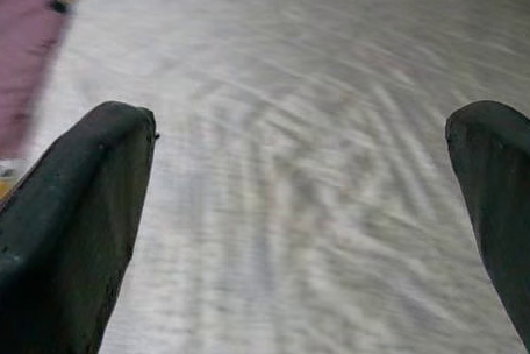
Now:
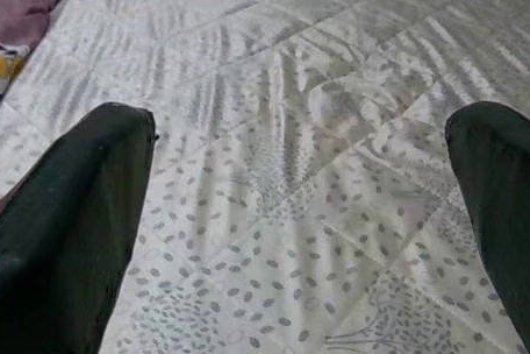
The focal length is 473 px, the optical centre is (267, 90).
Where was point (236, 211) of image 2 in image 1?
[223, 321]
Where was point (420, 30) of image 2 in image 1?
[368, 101]
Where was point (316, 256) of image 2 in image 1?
out of view
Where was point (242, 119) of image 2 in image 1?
[220, 221]
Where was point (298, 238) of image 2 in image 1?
[276, 342]
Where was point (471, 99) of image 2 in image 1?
[413, 176]
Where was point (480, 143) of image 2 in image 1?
on the gripper
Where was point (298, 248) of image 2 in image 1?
[277, 353]
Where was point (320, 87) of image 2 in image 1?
[285, 177]
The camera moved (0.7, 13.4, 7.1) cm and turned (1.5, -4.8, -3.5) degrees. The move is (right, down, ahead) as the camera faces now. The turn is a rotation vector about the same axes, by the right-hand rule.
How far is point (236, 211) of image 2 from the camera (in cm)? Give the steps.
In image 1: (223, 321)
Lens distortion: small
Without the rotation = (223, 321) rotated by (-1.5, 4.8, 3.5) degrees = (248, 333)
Shift in y = 333 - 211 = 122 px
Pixels from centre = 333 - 90 = 243 px
Depth = (focal length * move down - pixels from centre * move ahead) / shift = (473 * 13.4 - 243 * 7.1) / 122 = (6338.2 - 1725.3) / 122 = 4612.9 / 122 = 37.8 cm
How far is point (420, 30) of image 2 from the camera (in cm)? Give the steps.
In image 1: (368, 101)
Lens distortion: small
Without the rotation = (368, 101) rotated by (-1.5, 4.8, 3.5) degrees = (409, 121)
Shift in y = 121 - 30 = 91 px
Pixels from centre = 121 - 90 = 31 px
Depth = (focal length * move down - pixels from centre * move ahead) / shift = (473 * 13.4 - 31 * 7.1) / 91 = (6338.2 - 220.1) / 91 = 6118.1 / 91 = 67.2 cm
